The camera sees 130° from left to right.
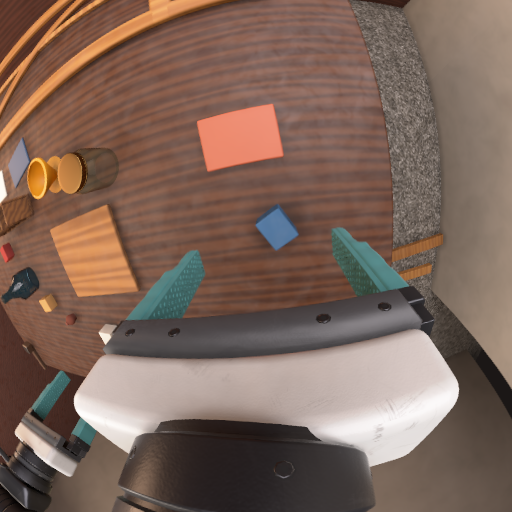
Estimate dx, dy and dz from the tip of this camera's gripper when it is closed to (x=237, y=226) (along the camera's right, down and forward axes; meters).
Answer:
(-0.043, -0.053, 0.243)

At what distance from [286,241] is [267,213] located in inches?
2.31

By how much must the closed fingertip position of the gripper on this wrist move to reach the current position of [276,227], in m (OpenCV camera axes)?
(0.027, -0.045, 0.192)

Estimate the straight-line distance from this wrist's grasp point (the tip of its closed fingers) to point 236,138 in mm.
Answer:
266

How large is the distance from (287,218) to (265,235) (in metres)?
0.05

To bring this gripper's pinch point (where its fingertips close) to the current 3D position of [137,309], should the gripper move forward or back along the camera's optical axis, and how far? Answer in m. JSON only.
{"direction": "back", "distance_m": 0.074}

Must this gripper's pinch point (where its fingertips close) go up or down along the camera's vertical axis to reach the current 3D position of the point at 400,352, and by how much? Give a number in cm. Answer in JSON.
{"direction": "down", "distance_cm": 2.7}

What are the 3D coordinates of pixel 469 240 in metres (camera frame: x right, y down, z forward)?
(1.181, -0.086, 0.854)

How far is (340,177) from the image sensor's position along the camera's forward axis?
37.7 cm

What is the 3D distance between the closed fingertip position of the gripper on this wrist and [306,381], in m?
0.14

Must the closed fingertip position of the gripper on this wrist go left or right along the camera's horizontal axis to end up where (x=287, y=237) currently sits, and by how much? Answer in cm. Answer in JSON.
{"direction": "right", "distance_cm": 4.6}

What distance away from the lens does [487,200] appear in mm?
662

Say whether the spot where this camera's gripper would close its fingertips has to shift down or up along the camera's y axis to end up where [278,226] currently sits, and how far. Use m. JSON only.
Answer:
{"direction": "up", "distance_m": 0.047}

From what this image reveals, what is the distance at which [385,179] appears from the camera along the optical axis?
36.8 centimetres

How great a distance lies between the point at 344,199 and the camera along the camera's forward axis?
392 mm

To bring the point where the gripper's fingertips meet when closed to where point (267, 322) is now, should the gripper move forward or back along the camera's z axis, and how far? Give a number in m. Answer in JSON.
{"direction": "back", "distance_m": 0.116}

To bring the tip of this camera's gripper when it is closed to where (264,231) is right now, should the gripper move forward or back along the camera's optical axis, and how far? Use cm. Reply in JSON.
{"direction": "forward", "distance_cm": 19.6}

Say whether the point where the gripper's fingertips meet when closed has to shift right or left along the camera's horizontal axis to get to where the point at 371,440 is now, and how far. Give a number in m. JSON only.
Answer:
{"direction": "right", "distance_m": 0.017}

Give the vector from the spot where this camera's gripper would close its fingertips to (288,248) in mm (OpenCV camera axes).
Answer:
(56, -12, 254)

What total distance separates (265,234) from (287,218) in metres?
0.05
